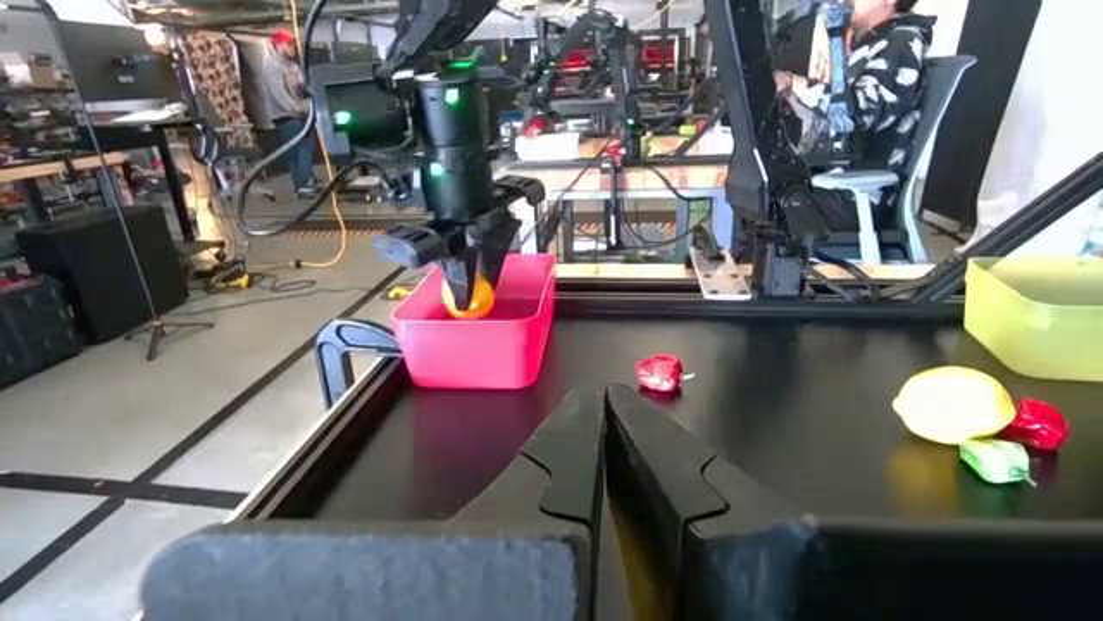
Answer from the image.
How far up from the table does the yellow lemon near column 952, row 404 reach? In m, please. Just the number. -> 0.047
